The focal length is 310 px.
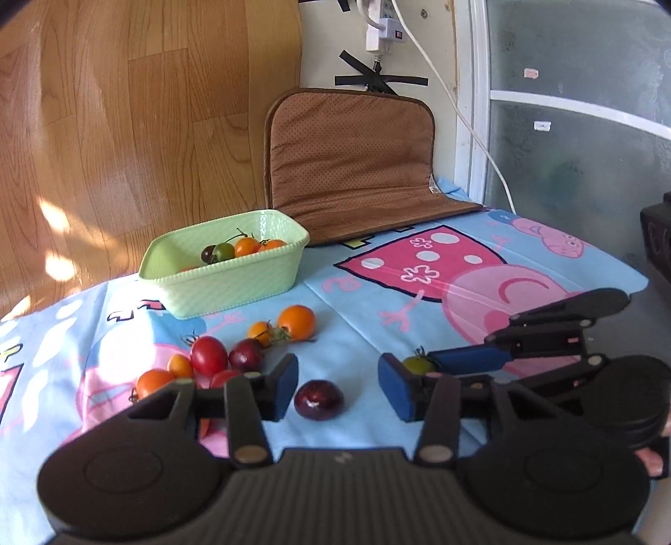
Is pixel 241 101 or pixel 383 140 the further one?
pixel 383 140

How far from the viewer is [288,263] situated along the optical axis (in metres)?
0.290

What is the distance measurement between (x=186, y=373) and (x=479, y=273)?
0.303 meters

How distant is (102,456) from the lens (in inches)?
1.78

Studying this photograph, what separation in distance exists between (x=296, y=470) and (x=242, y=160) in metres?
0.493

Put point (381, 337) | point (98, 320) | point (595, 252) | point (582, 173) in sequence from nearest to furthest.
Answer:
point (381, 337)
point (98, 320)
point (595, 252)
point (582, 173)

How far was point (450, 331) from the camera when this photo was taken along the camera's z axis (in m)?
0.246

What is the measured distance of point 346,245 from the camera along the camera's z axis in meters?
0.410

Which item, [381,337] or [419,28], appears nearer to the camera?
[381,337]

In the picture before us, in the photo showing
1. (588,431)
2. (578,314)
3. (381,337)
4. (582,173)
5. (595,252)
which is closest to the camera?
(588,431)

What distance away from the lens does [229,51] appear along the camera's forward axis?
33.2 cm

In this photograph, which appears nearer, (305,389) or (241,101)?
(305,389)

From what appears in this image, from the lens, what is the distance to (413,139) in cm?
58.6

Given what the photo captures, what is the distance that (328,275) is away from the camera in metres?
0.339

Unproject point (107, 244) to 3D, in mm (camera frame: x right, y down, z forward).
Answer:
(-368, -70, 384)

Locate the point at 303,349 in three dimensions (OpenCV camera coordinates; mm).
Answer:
(-30, 46, 236)

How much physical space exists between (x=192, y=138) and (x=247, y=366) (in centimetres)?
36.4

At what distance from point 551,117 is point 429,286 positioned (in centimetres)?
50.4

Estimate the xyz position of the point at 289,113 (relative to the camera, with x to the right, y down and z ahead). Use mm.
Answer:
(-86, -277, 435)

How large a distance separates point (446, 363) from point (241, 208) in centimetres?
42.2

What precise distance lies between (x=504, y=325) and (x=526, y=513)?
0.237 meters

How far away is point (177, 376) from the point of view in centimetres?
19.5

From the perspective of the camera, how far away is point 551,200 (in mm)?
545
